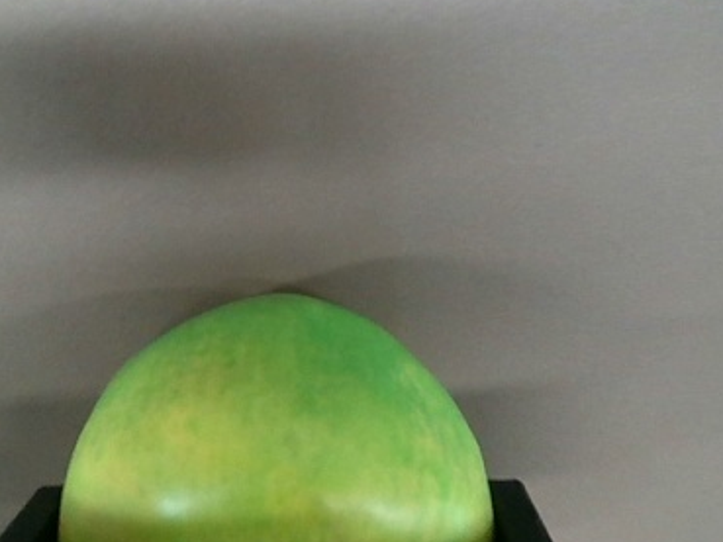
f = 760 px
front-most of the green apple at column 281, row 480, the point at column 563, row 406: the green apple at column 281, row 480
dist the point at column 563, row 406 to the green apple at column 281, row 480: 97 millimetres
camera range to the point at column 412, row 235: 170 millimetres
